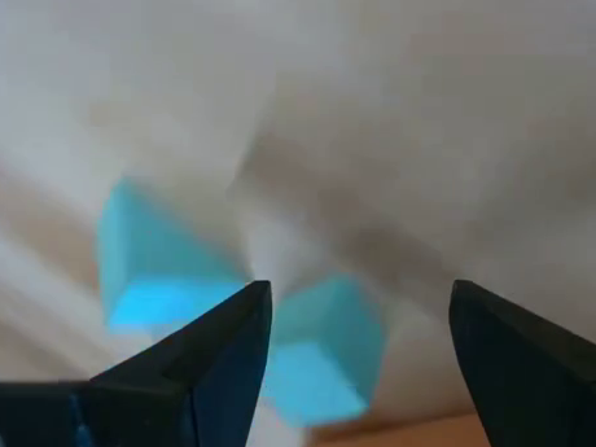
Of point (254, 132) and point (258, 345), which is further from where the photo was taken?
point (254, 132)

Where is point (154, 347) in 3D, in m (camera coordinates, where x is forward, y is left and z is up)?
(0.071, 0.024, -0.021)

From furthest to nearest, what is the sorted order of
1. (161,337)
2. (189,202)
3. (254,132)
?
(161,337) > (189,202) > (254,132)

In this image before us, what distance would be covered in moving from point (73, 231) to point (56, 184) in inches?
0.79

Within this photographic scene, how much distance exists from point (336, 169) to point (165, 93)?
2.09 inches

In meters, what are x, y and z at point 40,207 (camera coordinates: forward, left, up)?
(0.168, 0.099, 0.006)

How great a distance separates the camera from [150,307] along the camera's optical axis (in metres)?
0.14

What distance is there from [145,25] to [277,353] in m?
0.10

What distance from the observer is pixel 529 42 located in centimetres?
8.4

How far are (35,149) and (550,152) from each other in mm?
161

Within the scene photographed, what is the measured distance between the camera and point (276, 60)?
4.14 inches

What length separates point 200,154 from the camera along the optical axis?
0.13 metres

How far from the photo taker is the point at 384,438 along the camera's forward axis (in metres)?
0.16

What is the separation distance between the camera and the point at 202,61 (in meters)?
0.11

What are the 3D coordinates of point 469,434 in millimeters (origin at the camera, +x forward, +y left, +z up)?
(133, -56, -69)

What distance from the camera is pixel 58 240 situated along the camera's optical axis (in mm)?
174

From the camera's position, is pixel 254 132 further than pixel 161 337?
No

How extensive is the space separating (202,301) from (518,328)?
0.10 metres

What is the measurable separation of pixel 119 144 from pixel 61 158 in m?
0.03

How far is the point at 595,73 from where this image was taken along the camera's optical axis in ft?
0.27

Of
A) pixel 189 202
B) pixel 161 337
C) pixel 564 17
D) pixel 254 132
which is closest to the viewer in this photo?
pixel 564 17

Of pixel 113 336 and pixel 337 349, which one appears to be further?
pixel 113 336

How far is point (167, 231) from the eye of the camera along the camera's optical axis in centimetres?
14.3
